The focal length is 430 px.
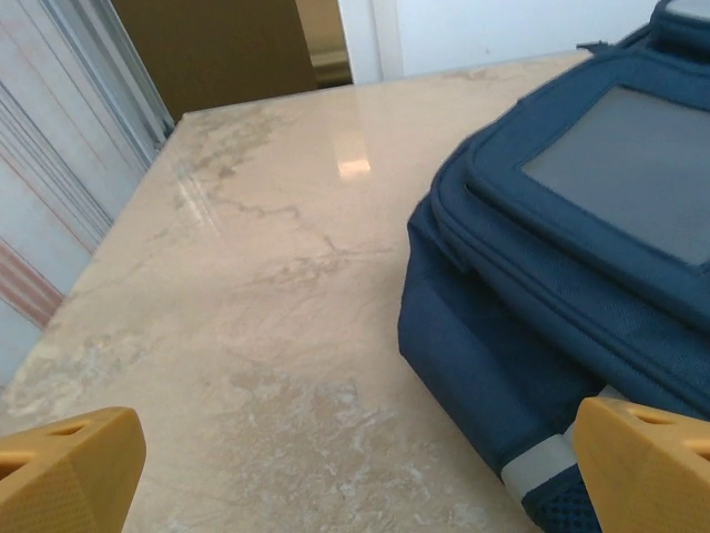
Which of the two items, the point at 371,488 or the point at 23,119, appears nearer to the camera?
the point at 371,488

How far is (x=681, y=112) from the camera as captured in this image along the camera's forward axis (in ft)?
0.616

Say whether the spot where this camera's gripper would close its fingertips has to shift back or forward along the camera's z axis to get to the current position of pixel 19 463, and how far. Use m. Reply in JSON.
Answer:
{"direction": "back", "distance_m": 0.022}

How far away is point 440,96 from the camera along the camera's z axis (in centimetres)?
40.9

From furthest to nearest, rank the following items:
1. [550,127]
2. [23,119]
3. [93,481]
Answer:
[23,119] → [550,127] → [93,481]

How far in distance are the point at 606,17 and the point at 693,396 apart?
479 millimetres

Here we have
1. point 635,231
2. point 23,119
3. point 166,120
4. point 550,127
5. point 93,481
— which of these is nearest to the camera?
point 93,481

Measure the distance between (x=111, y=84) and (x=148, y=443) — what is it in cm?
38.2

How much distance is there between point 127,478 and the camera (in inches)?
3.48

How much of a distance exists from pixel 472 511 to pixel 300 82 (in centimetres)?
50.4

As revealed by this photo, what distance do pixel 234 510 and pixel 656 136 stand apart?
246 millimetres

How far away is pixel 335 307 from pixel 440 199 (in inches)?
3.67

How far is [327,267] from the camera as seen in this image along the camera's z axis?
28.3 centimetres

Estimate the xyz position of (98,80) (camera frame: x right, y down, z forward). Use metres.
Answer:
(-0.252, -0.183, 0.427)

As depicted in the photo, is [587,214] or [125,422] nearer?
[125,422]

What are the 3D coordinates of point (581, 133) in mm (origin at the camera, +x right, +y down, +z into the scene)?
(106, -59, 196)

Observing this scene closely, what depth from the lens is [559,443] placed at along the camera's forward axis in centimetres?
14.5

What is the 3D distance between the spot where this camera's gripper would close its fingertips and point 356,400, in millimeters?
126

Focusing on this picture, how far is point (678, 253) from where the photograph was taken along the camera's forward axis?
0.147 metres

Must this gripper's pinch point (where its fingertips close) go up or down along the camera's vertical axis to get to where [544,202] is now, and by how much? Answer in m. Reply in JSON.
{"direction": "up", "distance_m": 0.059}

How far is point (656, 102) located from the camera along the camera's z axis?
195 millimetres

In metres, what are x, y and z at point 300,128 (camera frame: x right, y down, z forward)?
(-0.049, -0.132, 0.421)

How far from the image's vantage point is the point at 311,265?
287mm

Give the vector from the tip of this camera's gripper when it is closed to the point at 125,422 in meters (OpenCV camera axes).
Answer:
(-0.047, -0.002, -0.005)

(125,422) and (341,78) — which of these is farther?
(341,78)

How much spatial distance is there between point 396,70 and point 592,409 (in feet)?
1.686

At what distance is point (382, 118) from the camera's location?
15.90 inches
